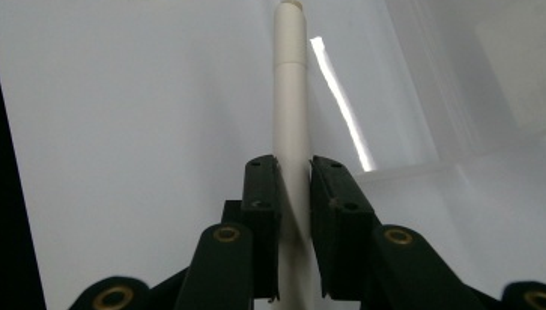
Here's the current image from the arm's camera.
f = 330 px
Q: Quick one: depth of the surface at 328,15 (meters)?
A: 0.21 meters
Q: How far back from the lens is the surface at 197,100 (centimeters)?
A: 18 centimeters
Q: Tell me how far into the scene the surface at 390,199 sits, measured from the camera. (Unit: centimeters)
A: 17 centimeters
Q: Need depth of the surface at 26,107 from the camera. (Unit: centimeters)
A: 17 centimeters
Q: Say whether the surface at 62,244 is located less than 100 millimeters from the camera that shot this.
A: no
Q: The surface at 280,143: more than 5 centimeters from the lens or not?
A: yes
